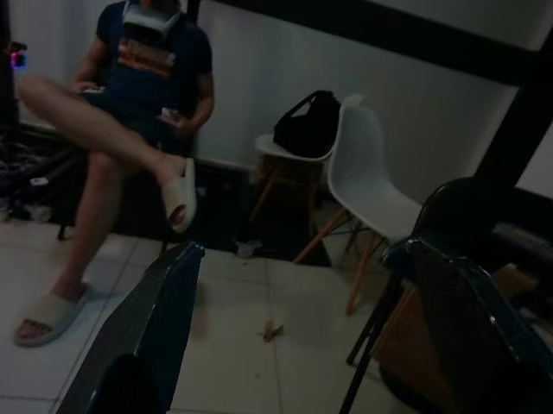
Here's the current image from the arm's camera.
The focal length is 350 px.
The camera's distance to the small brown scrap at pixel (270, 329) comes out to 1.19m.
The vector from the small brown scrap at pixel (270, 329) to the surface at (454, 299) has a length of 1.18m.
The distance separating the surface at (60, 321) and the surface at (267, 376) is roughly 0.59m.
The estimated depth of the surface at (39, 353) from the camera is 0.90m.
The depth of the surface at (76, 297) is 1.02m.
The surface at (454, 299) is at a depth of 0.08m.
For the surface at (60, 321) versus the surface at (143, 340), the deeper object is the surface at (60, 321).
